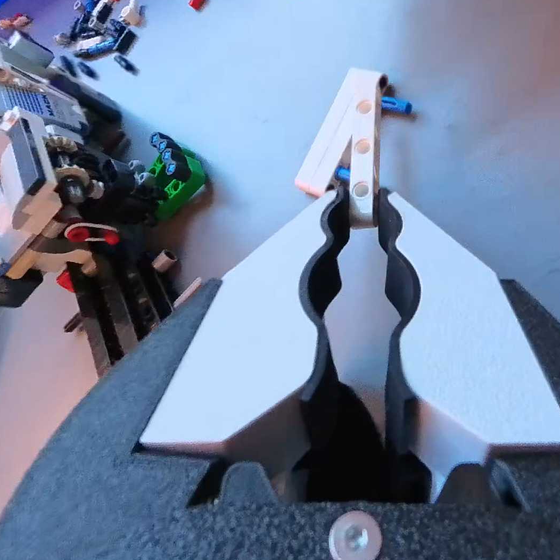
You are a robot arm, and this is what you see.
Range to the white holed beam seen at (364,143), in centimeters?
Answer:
14.0 centimeters
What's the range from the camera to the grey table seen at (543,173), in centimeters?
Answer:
12.1 centimeters
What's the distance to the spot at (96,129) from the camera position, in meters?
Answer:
0.270 meters
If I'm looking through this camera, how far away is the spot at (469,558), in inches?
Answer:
1.9 inches
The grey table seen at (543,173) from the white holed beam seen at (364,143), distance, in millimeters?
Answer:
59 millimeters
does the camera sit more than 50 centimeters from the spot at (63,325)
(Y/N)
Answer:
N
